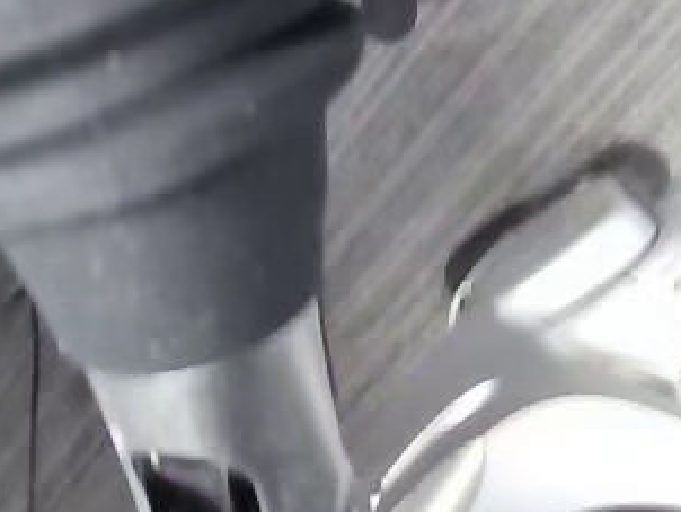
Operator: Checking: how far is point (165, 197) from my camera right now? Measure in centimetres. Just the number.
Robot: 5.1
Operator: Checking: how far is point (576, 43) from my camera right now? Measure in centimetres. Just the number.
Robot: 57.7
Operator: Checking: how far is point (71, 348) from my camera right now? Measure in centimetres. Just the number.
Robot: 6.1
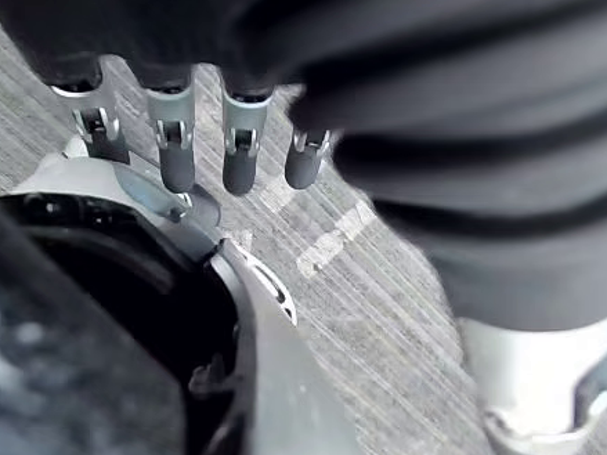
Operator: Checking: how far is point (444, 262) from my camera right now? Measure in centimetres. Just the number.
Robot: 8.7
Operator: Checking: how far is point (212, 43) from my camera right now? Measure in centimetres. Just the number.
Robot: 7.0
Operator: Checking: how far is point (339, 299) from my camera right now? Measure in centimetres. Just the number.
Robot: 74.5
